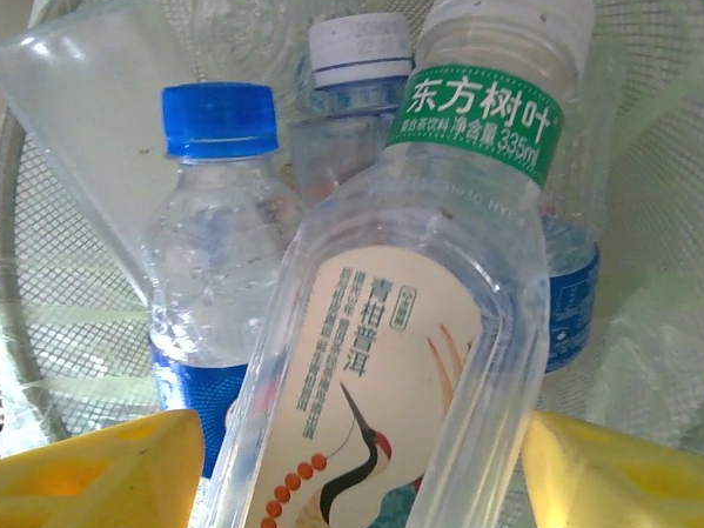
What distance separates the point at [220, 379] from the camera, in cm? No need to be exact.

12 centimeters.

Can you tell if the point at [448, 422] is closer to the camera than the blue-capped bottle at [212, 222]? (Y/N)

Y.

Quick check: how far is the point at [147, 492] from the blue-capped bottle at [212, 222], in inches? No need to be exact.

3 inches.

